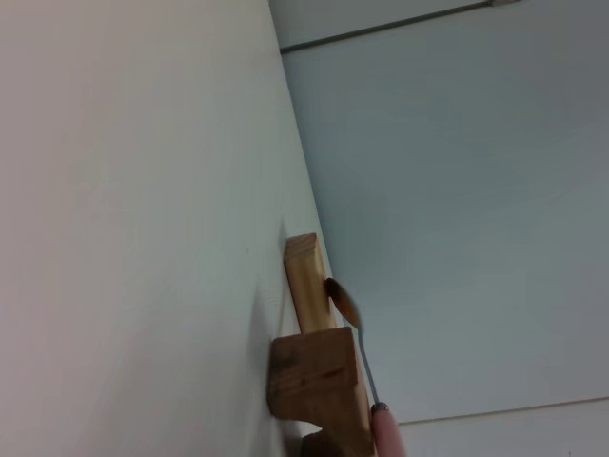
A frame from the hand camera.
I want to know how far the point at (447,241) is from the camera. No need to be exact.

~509 millimeters.

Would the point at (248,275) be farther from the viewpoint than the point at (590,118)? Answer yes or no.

No.

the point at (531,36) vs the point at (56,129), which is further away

The point at (531,36).

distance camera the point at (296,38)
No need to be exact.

~441 millimeters.

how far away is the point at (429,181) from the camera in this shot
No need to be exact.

~485 millimeters.

